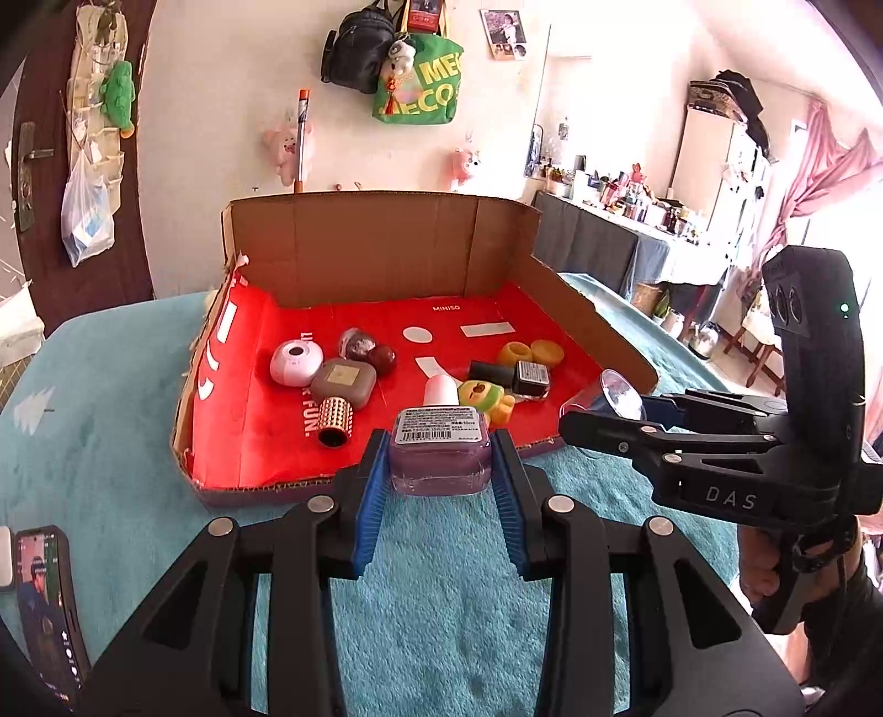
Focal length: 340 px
Shifting my gaze from the studded gold cylinder near x=335, y=412 to the toy in this shot, do my eyes move right or left?

Right.

If someone wrongly assumed the pink nail polish bottle near x=440, y=447 and the studded gold cylinder near x=335, y=412 were equally far from the camera, would they overestimate or underestimate how big the pink nail polish bottle near x=440, y=447 is compared with the studded gold cylinder near x=335, y=412?

Overestimate.

If this photo were rotated a quarter turn clockwise, would the studded gold cylinder near x=335, y=412 end up above or below the toy?

Above.

